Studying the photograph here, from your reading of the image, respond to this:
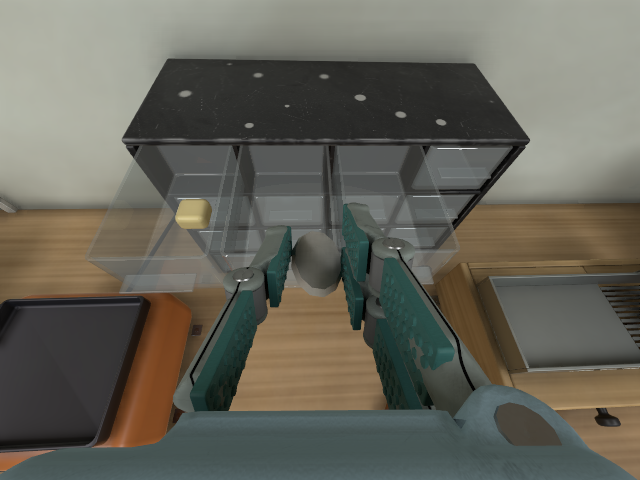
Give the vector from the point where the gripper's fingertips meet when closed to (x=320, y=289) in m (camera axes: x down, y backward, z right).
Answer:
(0.018, -0.006, 0.002)

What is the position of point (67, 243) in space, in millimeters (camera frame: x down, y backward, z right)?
(7, -516, -510)

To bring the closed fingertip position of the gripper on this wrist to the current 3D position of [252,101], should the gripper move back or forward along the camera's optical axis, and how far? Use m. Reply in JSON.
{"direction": "forward", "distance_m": 0.145}

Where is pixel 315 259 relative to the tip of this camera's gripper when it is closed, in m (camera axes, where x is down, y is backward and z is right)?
(0.003, -0.007, -0.001)

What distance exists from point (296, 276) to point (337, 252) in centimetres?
2.7

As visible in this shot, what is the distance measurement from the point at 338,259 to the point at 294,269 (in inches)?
0.99

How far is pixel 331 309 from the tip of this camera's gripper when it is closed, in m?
0.353

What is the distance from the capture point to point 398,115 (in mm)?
271

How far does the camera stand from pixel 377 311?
0.097 meters

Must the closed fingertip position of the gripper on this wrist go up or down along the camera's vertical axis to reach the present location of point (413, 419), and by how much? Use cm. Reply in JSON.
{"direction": "down", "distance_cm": 2.0}

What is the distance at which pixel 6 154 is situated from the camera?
440 mm

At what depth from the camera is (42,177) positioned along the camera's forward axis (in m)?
0.487

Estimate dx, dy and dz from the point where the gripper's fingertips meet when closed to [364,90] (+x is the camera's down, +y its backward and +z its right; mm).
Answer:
(-180, -164, 53)

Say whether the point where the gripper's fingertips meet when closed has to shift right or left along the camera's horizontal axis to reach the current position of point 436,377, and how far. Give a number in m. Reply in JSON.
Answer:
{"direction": "right", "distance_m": 0.025}

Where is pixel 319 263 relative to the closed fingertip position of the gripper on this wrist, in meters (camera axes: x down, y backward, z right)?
(0.005, -0.006, 0.001)

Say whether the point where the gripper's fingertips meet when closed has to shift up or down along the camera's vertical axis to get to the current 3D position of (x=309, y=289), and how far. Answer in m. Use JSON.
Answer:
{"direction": "down", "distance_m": 0.019}

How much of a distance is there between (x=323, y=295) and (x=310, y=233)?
0.116ft

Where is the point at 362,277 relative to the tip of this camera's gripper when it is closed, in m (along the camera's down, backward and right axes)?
(0.007, 0.029, 0.018)

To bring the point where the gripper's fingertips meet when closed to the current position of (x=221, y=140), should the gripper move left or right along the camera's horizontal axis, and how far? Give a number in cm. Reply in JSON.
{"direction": "left", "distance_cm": 9.2}

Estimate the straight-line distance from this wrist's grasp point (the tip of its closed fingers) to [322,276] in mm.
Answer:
13
